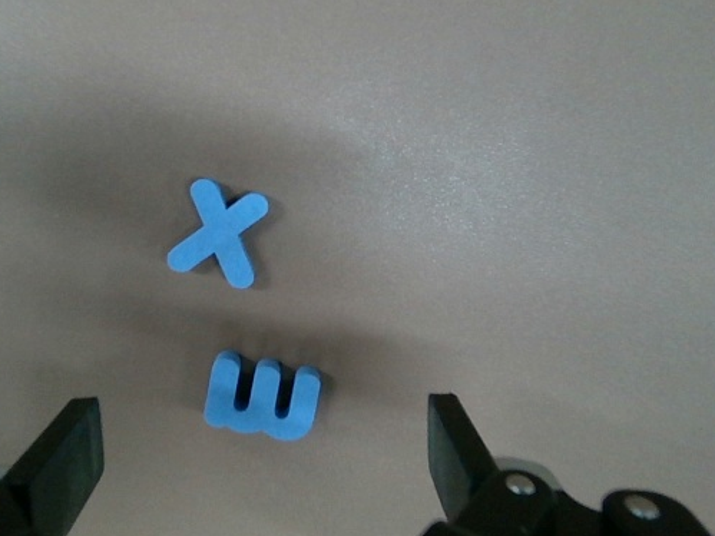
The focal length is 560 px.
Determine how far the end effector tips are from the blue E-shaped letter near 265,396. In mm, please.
About 23 mm straight-line.

